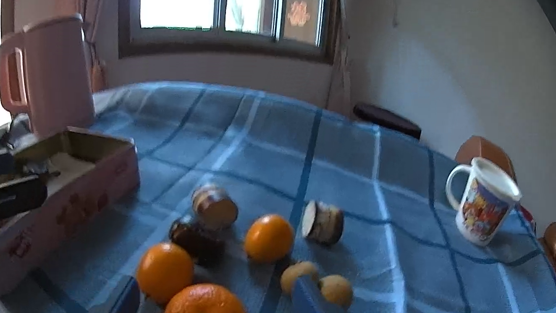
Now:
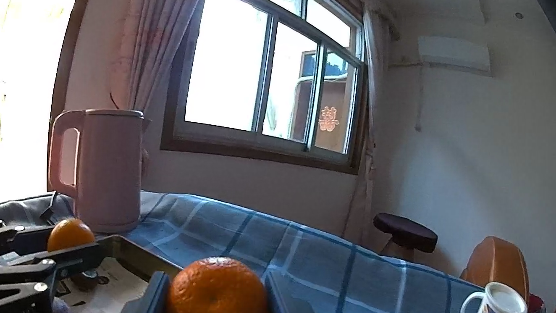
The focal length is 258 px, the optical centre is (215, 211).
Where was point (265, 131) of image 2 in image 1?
[228, 27]
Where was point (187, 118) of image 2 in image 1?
[143, 24]
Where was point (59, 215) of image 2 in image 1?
[17, 136]
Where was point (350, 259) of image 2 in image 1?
[315, 123]
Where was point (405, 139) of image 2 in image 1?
[381, 34]
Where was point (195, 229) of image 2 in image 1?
[148, 112]
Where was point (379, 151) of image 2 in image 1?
[355, 44]
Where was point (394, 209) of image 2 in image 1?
[374, 101]
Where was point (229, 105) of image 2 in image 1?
[186, 5]
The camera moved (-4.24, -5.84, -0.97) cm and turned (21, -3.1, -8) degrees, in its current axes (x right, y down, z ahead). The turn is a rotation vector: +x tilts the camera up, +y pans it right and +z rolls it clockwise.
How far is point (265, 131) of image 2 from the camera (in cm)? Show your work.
Same point in image 1: (228, 27)
Lens distortion: too large to triangulate
Depth ~ 165.2 cm
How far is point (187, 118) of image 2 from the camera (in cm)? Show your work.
Same point in image 1: (143, 24)
Lens distortion: too large to triangulate
Depth ~ 133.8 cm
